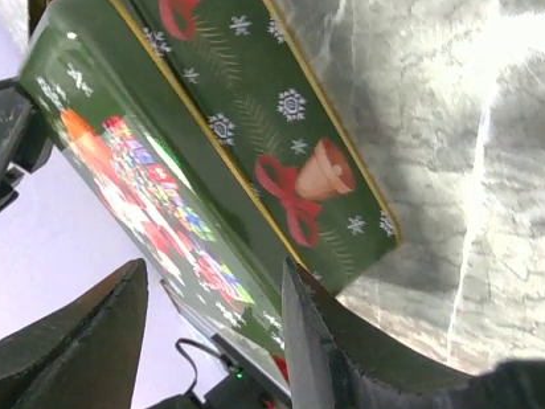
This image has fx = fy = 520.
Prompt: Depth estimate for point (x=127, y=168), please.
(a) 42.5 centimeters (b) 4.5 centimeters (c) 20.0 centimeters (d) 9.4 centimeters
Response: c

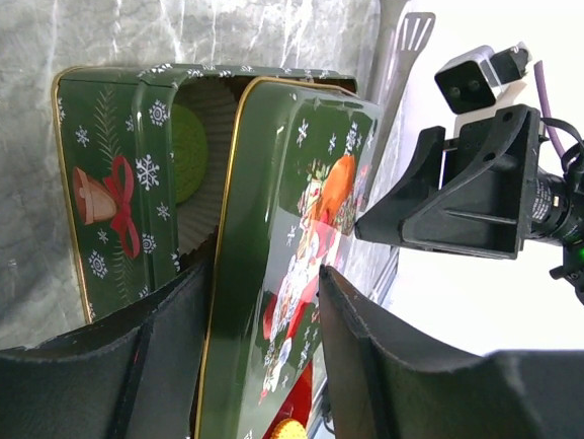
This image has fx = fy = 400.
Prompt: Depth estimate for point (x=155, y=42), please.
(a) 17.0 centimeters (b) 37.4 centimeters
Response: a

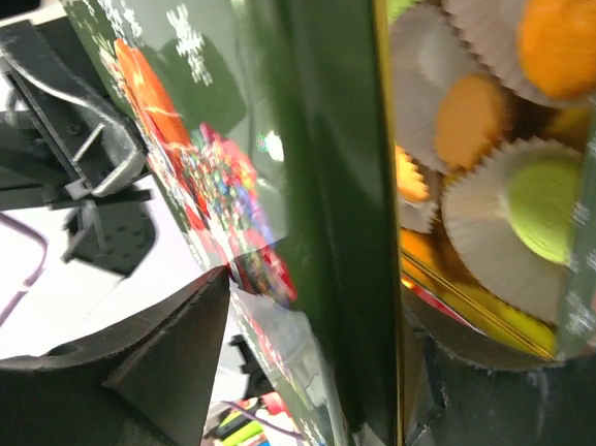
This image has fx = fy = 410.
Prompt: Depth estimate for point (x=249, y=357), please.
(a) 92.7 centimeters (b) 55.0 centimeters (c) 263.8 centimeters (d) 156.4 centimeters
Response: b

